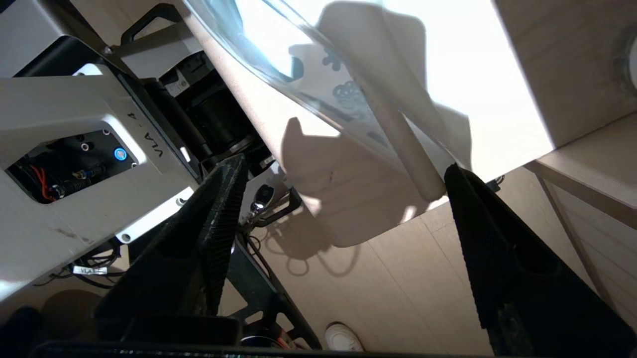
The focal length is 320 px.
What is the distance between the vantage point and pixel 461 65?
245mm

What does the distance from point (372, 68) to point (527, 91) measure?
0.395 ft

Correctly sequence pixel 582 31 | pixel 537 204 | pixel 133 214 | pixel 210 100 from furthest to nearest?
pixel 537 204 > pixel 210 100 > pixel 133 214 > pixel 582 31

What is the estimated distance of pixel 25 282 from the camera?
0.193 m

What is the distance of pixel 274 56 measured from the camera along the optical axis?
25.1 cm

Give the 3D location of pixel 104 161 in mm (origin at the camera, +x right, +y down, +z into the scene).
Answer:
(-286, -23, 424)

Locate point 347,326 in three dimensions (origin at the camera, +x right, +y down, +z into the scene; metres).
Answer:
(0.111, 0.608, 1.313)

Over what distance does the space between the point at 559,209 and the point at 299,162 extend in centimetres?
106.2

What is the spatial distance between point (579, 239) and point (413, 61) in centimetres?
108.2

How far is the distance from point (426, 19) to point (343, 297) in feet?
3.880

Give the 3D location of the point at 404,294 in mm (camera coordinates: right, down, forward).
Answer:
(321, 441, 1224)

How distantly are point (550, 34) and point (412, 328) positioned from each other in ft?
4.170

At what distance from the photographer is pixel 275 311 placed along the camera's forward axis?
46.1 cm

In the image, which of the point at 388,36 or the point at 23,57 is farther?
the point at 23,57

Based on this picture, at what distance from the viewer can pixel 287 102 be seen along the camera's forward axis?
0.266m

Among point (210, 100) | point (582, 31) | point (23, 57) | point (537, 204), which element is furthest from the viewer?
point (537, 204)

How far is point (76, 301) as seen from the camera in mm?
1441

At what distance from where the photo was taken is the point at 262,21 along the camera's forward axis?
247 mm

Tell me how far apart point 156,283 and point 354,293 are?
1.267 metres

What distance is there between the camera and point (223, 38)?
0.824 feet

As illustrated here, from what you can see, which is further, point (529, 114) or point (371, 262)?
point (371, 262)

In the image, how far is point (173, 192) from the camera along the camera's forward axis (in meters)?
0.372

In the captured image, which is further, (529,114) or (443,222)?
(443,222)
